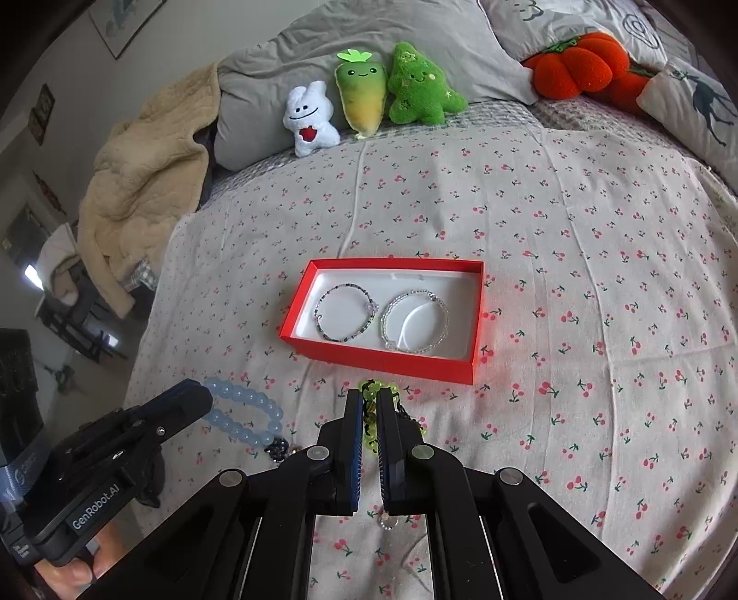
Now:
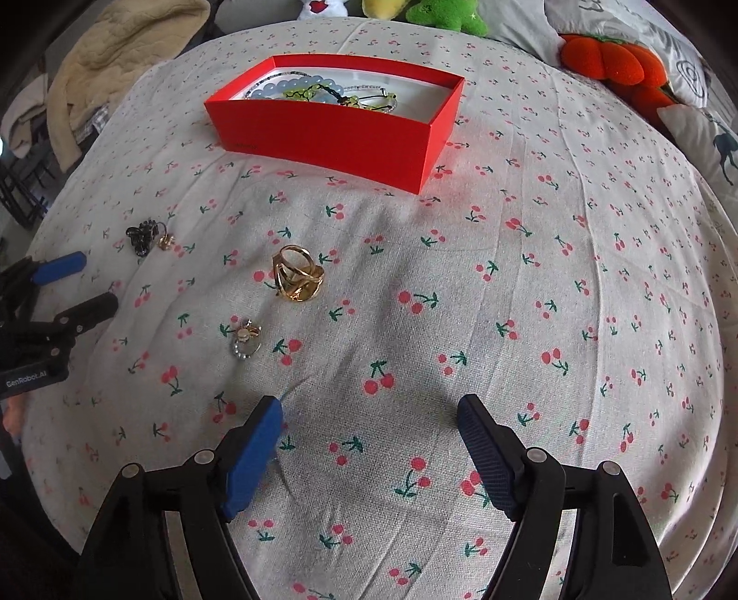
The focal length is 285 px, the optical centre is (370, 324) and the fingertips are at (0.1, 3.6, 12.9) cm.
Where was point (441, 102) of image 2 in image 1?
[473, 301]
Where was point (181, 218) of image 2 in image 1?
[302, 434]
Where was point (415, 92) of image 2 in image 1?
[448, 285]
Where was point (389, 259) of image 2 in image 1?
[464, 454]
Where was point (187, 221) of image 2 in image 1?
[308, 437]
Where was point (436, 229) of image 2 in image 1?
[490, 423]
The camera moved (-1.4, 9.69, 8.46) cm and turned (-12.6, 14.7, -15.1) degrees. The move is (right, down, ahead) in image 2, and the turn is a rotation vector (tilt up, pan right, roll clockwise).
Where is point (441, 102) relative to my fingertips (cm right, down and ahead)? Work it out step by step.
Match in image 1: (473, 301)
Lens distortion: too large to triangulate
Estimated depth ≈ 14.8 cm
Right of the camera ≈ 4.9 cm
Down from the camera ≈ -15.4 cm
Offset = (right, down, depth) - fingertips = (4.9, -15.4, 14.8) - (0.1, 3.6, 12.9) = (4.8, -19.0, 1.9) cm
Would closing now pinch that exact spot? no
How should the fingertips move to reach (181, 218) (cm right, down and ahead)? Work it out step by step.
Match in image 1: (302, 434)
Lens distortion: too large to triangulate
Estimated depth ≈ 15.7 cm
Right of the camera ≈ -13.3 cm
Down from the camera ≈ -7.5 cm
Offset = (right, down, depth) - fingertips = (-13.3, -7.5, 15.7) - (0.1, 3.6, 12.9) = (-13.4, -11.1, 2.8) cm
Would closing now pinch that exact spot? no
